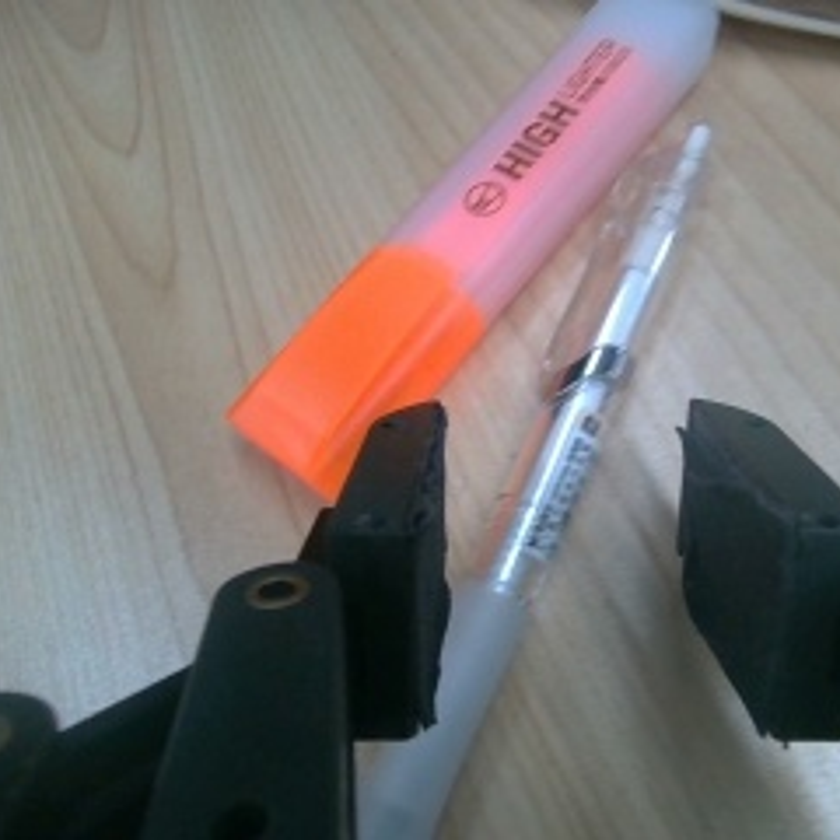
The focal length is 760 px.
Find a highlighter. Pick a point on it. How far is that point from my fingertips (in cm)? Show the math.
Where the fingertips would meet: pixel (559, 463), depth ≈ 11.2 cm
Highlighter: pixel (379, 348), depth ≈ 12.4 cm
Ahead = object depth - fingertip depth = 12.4 - 11.2 = 1.2 cm
Right of the fingertips ≈ -2.8 cm
Down from the fingertips ≈ -1.8 cm
Total distance = √(ahead² + right² + down²) = √(1.2² + (-2.8)² + (-1.8)²) = 3.5 cm
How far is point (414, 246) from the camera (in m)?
0.13
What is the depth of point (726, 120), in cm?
15.1
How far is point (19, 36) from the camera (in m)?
0.18
